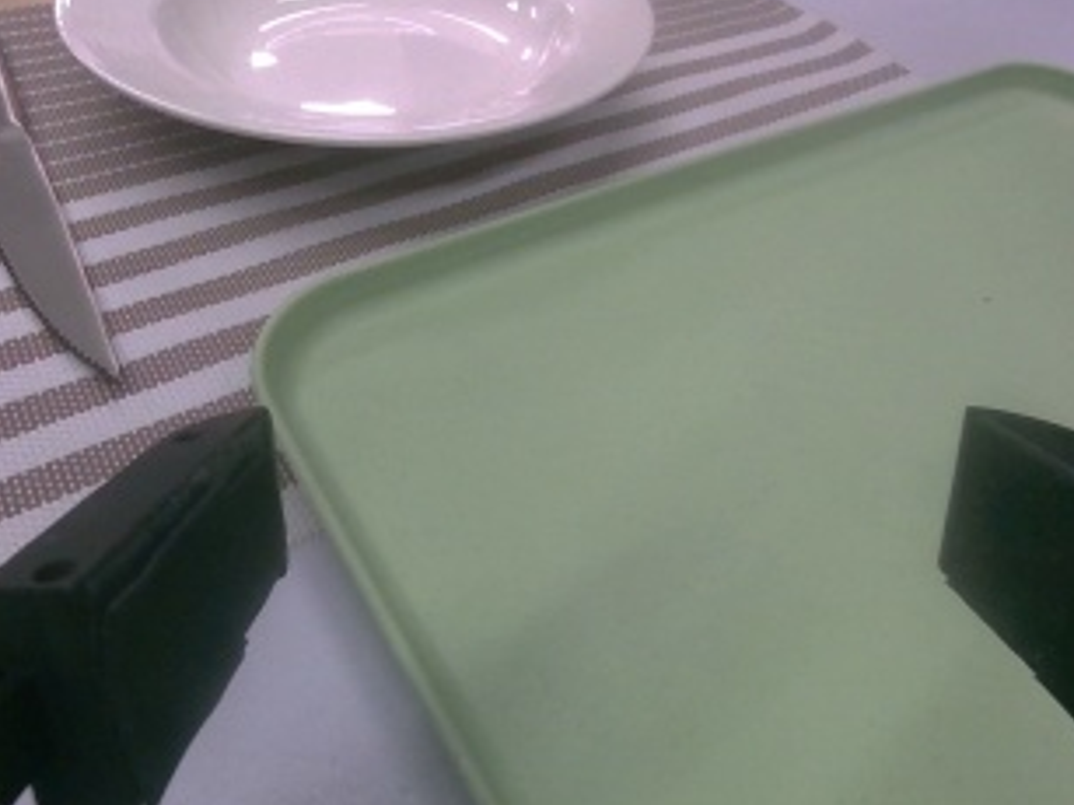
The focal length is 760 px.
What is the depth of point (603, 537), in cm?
17.3
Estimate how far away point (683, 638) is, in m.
0.159
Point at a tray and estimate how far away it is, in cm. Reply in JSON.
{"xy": [774, 376], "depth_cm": 21.1}
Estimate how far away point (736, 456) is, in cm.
19.1
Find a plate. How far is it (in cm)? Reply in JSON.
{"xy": [358, 40], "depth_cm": 31.1}
